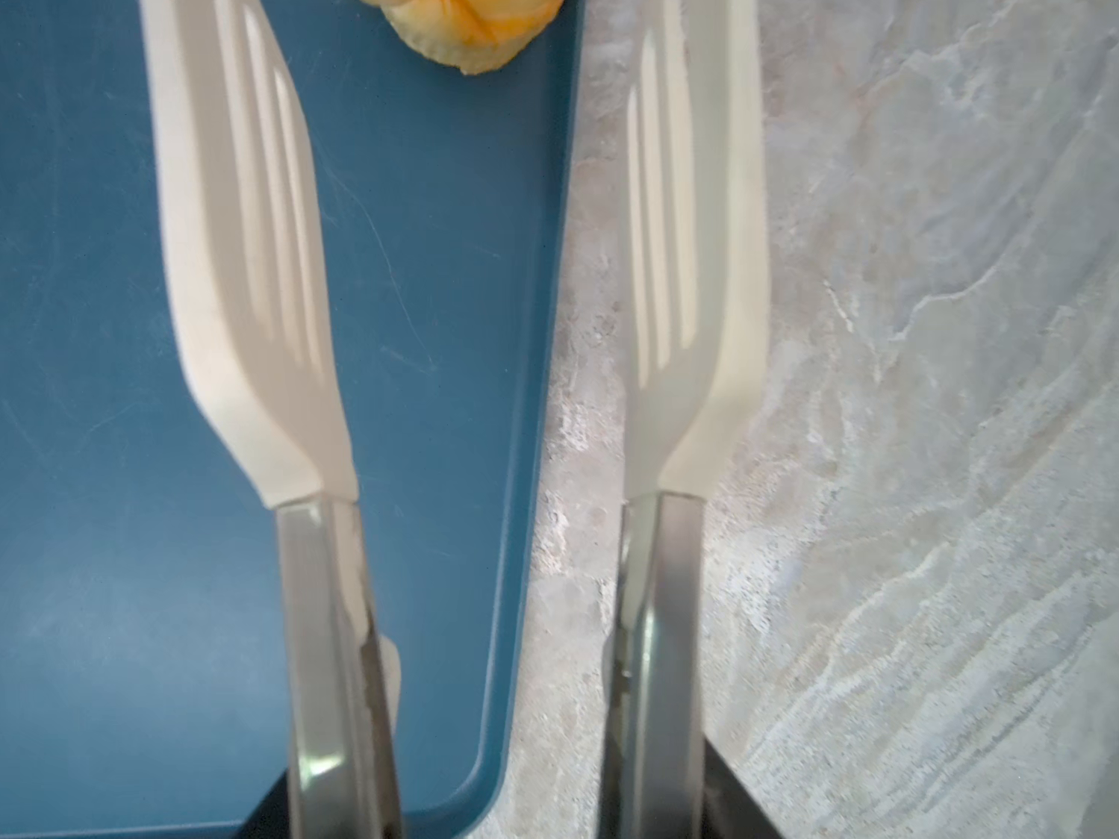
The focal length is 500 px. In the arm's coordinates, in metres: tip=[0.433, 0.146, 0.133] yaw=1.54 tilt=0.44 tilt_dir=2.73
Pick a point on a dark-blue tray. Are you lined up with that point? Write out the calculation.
Dark-blue tray: pixel (46, 681)
Spot straight below the gripper: (444, 544)
Offset right in the image ≈ -0.142 m
Offset up in the image ≈ -0.038 m
Image right, in the arm's axes = (cos(yaw), sin(yaw)) = (cos(1.54), sin(1.54)) = (0.031, 1.000)
Image up, in the arm's axes = (-sin(yaw), cos(yaw)) = (-1.000, 0.031)
Move = offset right * image right + offset up * image up = -0.142 * (0.031, 1.000) + (-0.038) * (-1.000, 0.031) = (0.034, -0.143) m
Target = tip + move = (0.433, 0.146) + (0.034, -0.143) = (0.467, 0.003) m
Distance to move = sqrt(0.034^2 + (-0.143)^2) = 0.147 m
Lined up (within 0.02 m)? 0.147 >= 0.02, so no
